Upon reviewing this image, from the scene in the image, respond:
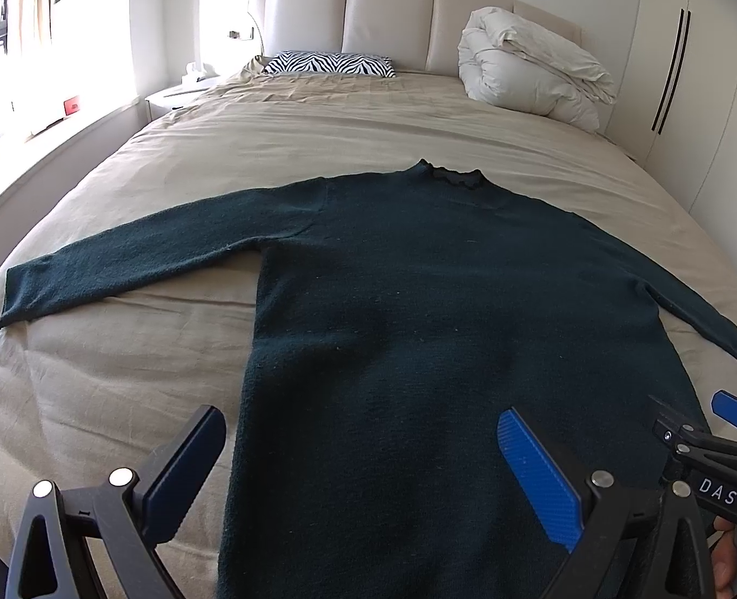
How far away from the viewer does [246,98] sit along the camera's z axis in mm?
838

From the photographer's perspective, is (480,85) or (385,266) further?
(480,85)

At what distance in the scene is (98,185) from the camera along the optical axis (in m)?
0.42

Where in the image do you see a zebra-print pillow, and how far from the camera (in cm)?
(330,64), 127.4 cm

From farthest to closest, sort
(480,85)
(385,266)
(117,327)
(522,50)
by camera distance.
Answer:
(480,85), (522,50), (385,266), (117,327)

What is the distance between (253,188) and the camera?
0.42 m

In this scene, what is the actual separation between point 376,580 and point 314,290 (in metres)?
0.23

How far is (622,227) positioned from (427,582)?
25.85 inches

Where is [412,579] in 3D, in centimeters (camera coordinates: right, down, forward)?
(2.6, 15.8, 13.7)

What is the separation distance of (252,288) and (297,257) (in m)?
0.05

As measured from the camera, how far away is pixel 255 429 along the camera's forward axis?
0.19 m

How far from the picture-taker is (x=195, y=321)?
251 millimetres

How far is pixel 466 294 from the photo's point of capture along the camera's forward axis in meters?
0.31

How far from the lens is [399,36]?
4.509 ft

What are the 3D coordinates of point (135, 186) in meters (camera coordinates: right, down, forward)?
(-0.373, -0.185, 0.413)

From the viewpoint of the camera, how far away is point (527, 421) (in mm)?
92

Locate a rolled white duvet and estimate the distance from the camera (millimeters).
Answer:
(528,72), 972 millimeters

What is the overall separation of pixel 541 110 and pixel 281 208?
130.1 cm

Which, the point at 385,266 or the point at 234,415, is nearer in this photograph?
the point at 234,415

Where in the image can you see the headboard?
(393, 12)
